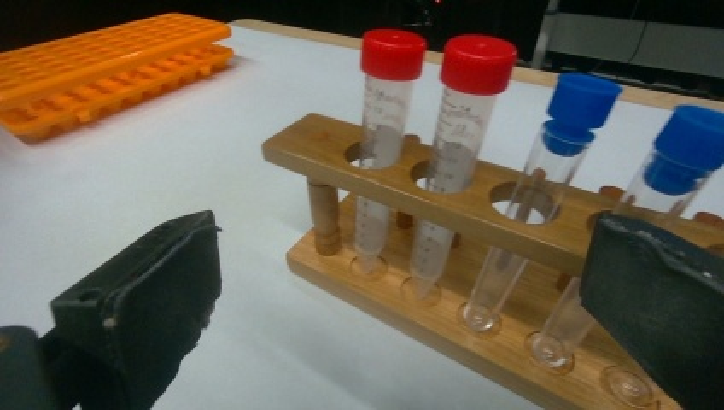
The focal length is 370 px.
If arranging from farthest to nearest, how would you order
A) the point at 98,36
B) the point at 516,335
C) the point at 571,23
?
the point at 571,23 > the point at 98,36 > the point at 516,335

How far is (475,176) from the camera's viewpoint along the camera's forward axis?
0.441ft

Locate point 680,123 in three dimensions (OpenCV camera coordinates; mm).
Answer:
(78, -20, 90)

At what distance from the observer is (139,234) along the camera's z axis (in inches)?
9.45

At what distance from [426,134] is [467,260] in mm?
159

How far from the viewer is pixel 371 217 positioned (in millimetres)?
162

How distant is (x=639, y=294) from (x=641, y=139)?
312mm

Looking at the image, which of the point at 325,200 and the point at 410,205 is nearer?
the point at 410,205

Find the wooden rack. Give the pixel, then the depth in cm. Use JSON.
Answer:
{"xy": [326, 158], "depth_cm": 14.7}

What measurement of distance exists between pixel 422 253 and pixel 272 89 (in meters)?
0.31

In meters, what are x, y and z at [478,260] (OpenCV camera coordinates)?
(0.062, 0.029, 0.195)

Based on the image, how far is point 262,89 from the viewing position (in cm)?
40.7

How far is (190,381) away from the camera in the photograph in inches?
6.58

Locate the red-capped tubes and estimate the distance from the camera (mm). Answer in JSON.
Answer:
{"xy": [388, 128], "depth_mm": 130}

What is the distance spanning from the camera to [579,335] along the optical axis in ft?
0.45

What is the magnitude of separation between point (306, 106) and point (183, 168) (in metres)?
0.14

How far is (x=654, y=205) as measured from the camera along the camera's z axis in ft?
0.34

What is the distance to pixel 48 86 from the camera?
31.5 centimetres

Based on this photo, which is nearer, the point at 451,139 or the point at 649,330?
the point at 649,330
